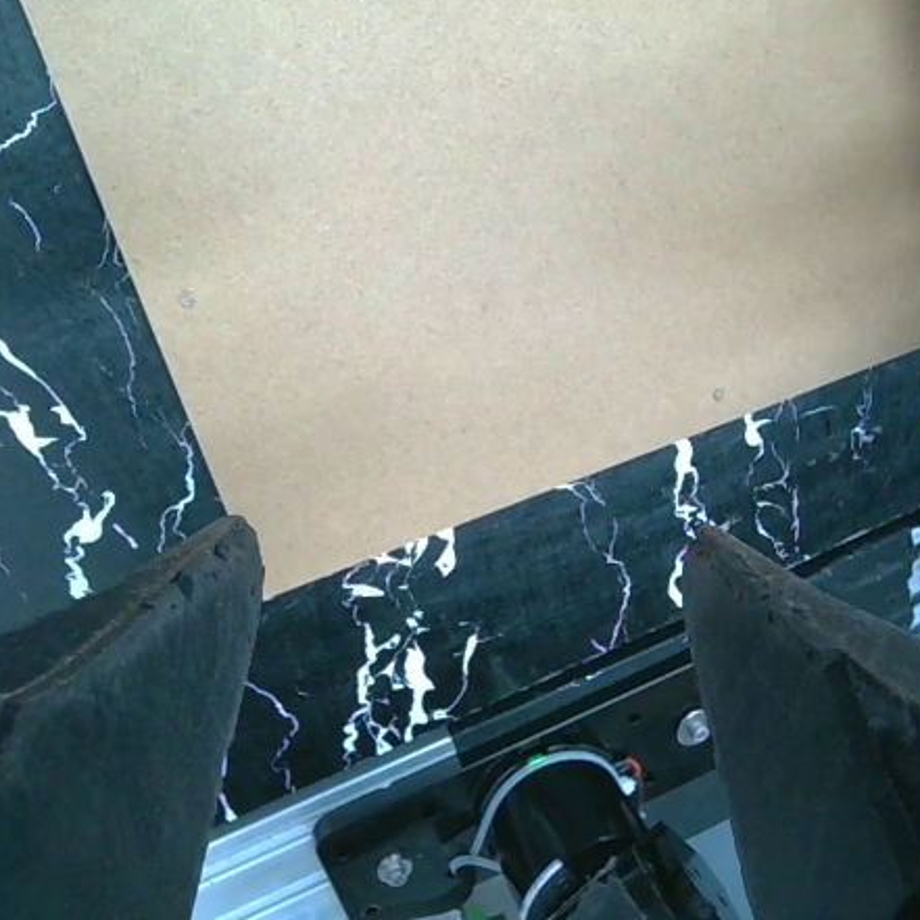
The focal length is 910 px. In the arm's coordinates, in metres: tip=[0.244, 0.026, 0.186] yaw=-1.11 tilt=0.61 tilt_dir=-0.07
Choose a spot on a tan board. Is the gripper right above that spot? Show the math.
Tan board: at (514, 163)
Spot straight below the gripper: (304, 311)
Gap right in the image ≈ 0.073 m
Gap up in the image ≈ 0.045 m
Image right, in the arm's axes = (cos(yaw), sin(yaw)) = (cos(-1.11), sin(-1.11)) = (0.445, -0.896)
Image up, in the arm's axes = (-sin(yaw), cos(yaw)) = (0.896, 0.445)
Move = gap right × image right + gap up × image up = 0.073 × (0.445, -0.896) + 0.045 × (0.896, 0.445) = (0.073, -0.045) m
Target = tip + move = (0.244, 0.026) + (0.073, -0.045) = (0.317, -0.019) m
Length of the move = √(0.073² + (-0.045)²) = 0.086 m
Lined up (within 0.02 m)? 0.086 ≥ 0.02, so no
